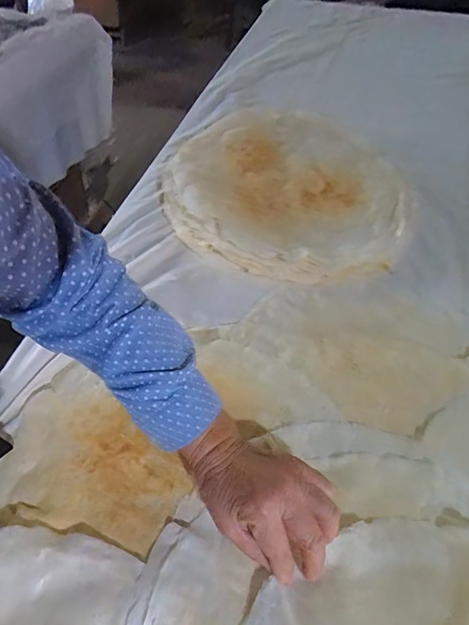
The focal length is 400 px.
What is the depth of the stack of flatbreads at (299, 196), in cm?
64.6
